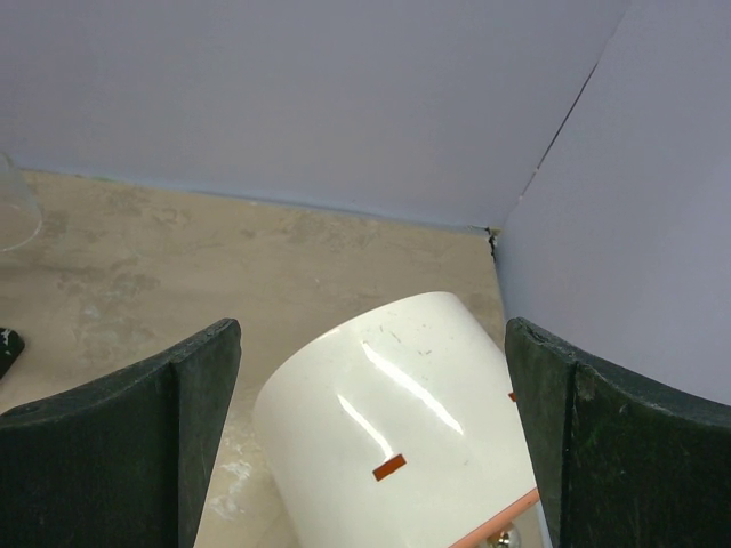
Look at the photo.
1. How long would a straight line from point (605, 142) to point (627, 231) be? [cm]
13.0 centimetres
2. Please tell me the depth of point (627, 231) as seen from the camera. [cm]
49.0 centimetres
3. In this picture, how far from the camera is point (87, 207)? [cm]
67.3 centimetres
